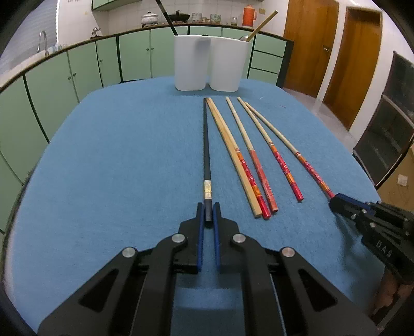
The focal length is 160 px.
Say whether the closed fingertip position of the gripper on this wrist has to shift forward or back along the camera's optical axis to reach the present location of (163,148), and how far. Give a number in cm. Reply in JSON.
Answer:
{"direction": "forward", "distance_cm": 5.1}

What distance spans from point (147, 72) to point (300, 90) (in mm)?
2387

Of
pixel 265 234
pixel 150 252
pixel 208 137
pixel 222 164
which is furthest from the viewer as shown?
pixel 208 137

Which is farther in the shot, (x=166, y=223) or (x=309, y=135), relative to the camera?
(x=309, y=135)

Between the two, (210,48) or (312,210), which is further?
(210,48)

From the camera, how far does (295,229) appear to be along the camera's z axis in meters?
0.122

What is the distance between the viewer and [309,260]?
101 mm

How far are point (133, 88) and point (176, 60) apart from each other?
13.3 centimetres

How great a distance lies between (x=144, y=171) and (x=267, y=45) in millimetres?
1940

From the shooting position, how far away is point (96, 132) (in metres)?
0.197

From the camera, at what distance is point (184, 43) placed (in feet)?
0.724

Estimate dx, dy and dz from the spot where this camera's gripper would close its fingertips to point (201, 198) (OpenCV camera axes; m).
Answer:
(-0.005, -0.009, 0.010)

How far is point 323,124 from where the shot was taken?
279mm

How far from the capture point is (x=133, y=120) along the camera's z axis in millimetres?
218

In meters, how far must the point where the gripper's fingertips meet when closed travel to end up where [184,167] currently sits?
0.055

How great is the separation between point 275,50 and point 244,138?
186.8 cm

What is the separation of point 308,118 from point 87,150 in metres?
0.408

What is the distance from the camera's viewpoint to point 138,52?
1.434m

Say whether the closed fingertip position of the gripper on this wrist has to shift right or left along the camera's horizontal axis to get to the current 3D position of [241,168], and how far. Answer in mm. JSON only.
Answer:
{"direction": "right", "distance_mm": 35}

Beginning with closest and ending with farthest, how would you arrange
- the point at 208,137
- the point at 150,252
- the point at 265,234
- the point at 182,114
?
1. the point at 150,252
2. the point at 265,234
3. the point at 208,137
4. the point at 182,114

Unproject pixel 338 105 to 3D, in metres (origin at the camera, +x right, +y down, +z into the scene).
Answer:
(2.122, -1.047, 1.784)

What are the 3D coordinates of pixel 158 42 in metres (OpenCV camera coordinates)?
(-0.575, -1.495, 1.353)

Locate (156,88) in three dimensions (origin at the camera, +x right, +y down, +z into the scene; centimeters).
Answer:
(-11.6, -18.5, 31.4)

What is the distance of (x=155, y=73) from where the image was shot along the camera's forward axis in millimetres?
1678

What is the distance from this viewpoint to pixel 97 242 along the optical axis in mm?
100

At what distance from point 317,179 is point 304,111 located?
227 mm

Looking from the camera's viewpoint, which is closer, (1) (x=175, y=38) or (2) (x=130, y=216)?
(2) (x=130, y=216)
